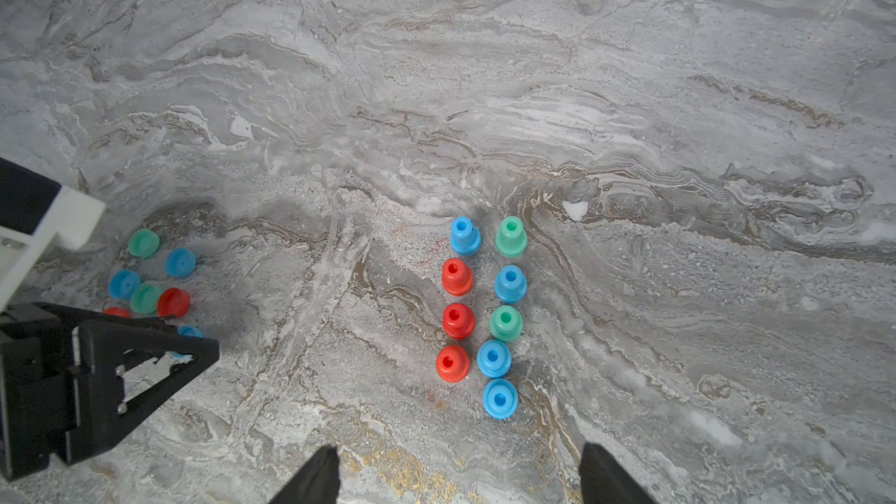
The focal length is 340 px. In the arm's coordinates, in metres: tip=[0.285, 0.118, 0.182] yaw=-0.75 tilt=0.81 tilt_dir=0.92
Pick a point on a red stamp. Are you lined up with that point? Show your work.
Red stamp: pixel (457, 321)
Where the gripper would land if lowered straight down: (488, 427)
Offset right in the picture ≈ -0.020 m
Offset up in the picture ≈ 0.067 m
Picture right, in the arm's axes = (cos(yaw), sin(yaw)) = (cos(-0.75), sin(-0.75)) = (0.732, -0.682)
Picture up, in the arm's axes = (-sin(yaw), cos(yaw)) = (0.682, 0.732)
Move = offset right × picture right + offset up × picture up = -0.020 × (0.732, -0.682) + 0.067 × (0.682, 0.732) = (0.031, 0.063) m
New position = tip + move = (0.285, 0.118) + (0.031, 0.063) = (0.316, 0.181) m
Distance to move = √(0.031² + 0.063²) = 0.070 m
Lined up (within 0.02 m)? 0.070 ≥ 0.02, so no
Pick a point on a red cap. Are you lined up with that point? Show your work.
Red cap: pixel (174, 302)
Where the gripper would land if lowered straight down: (488, 427)
Offset right in the picture ≈ -0.283 m
Offset up in the picture ≈ 0.093 m
Picture right, in the arm's axes = (cos(yaw), sin(yaw)) = (cos(-0.75), sin(-0.75)) = (0.732, -0.682)
Picture up, in the arm's axes = (-sin(yaw), cos(yaw)) = (0.682, 0.732)
Move = offset right × picture right + offset up × picture up = -0.283 × (0.732, -0.682) + 0.093 × (0.682, 0.732) = (-0.144, 0.261) m
New position = tip + move = (0.285, 0.118) + (-0.144, 0.261) = (0.141, 0.379) m
Distance to move = √((-0.144)² + 0.261²) = 0.298 m
Lined up (within 0.02 m)? 0.298 ≥ 0.02, so no
